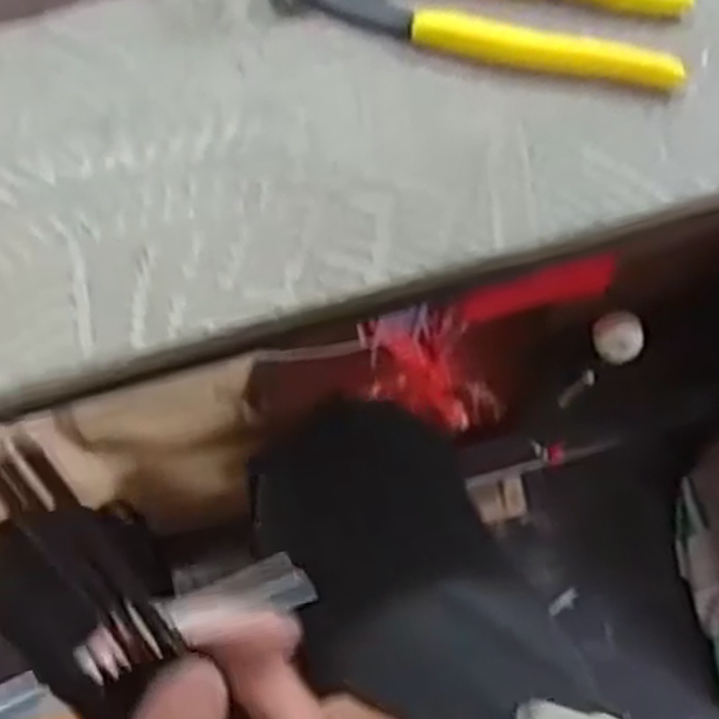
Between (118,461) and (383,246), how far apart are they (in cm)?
73.3

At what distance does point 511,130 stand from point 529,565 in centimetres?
85.9

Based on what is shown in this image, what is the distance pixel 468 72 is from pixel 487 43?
0.043 ft

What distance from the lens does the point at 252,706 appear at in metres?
0.261

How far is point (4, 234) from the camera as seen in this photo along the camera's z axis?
0.368 m

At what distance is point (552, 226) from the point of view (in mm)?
390

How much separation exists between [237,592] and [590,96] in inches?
10.10

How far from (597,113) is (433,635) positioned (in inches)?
10.28

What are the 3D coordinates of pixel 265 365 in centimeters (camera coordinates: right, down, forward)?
(-10.5, 0.6, 110.0)

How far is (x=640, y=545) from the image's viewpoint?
1.143 m

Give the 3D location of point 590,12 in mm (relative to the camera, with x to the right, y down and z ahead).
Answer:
(91, -140, 425)

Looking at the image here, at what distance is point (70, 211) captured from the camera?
37.3 centimetres

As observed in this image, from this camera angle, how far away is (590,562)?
3.823 feet

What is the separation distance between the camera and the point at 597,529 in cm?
115.2

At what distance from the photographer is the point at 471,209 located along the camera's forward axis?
0.389m

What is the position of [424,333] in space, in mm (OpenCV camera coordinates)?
(64, -27, 1075)

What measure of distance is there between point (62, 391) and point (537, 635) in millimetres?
286

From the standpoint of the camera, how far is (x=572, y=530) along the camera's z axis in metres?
1.163
